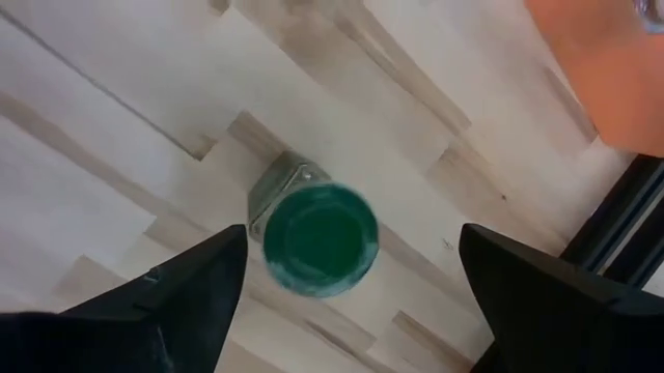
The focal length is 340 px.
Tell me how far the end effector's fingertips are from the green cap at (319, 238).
Around 2.1 centimetres.
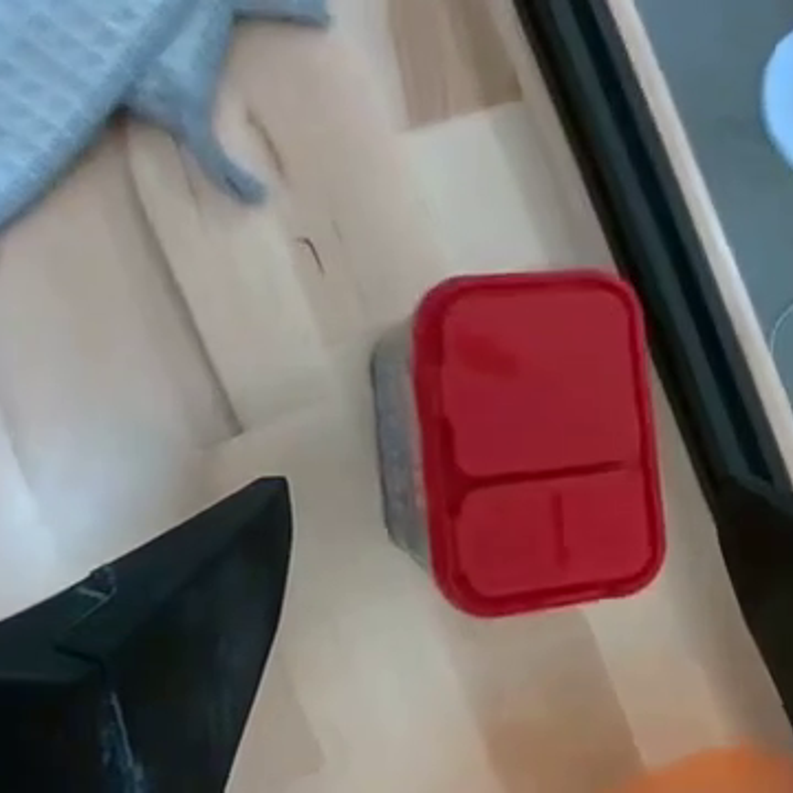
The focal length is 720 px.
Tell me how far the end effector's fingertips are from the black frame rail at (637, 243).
Around 14.5 centimetres.
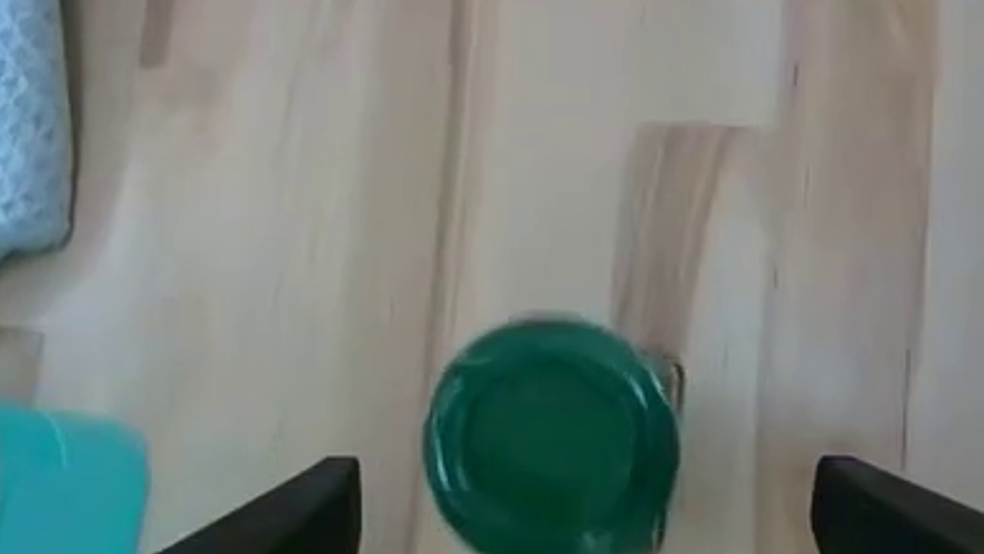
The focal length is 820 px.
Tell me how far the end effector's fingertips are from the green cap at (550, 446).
Around 3.1 centimetres.
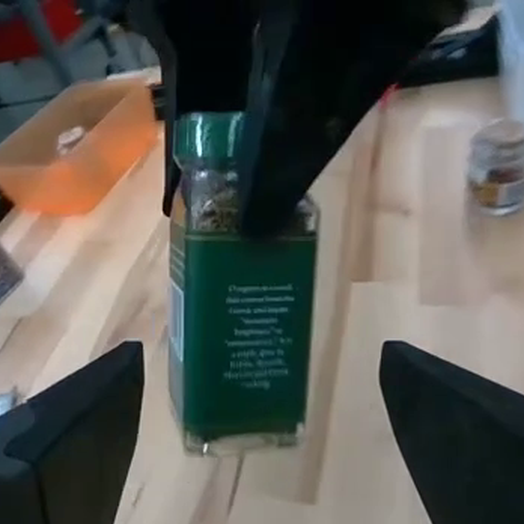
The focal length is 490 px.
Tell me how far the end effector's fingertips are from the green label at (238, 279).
Around 4.4 centimetres.
